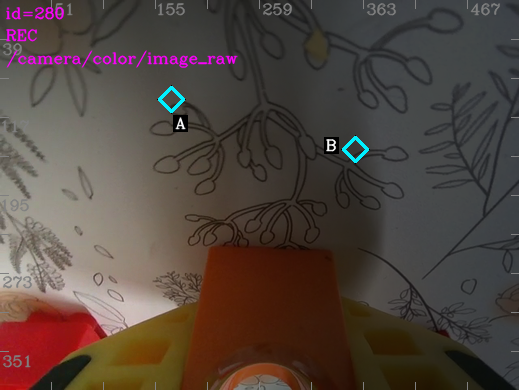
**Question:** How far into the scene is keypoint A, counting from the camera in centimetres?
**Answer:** 6cm

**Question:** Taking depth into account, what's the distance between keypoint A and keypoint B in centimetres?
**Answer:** 4cm

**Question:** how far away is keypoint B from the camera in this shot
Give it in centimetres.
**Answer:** 6cm

